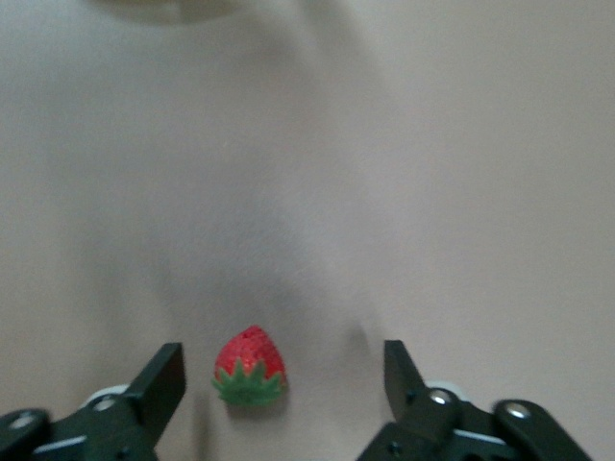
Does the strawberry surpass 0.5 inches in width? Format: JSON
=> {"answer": true}
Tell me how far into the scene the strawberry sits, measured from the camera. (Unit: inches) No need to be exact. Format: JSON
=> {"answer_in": 6}
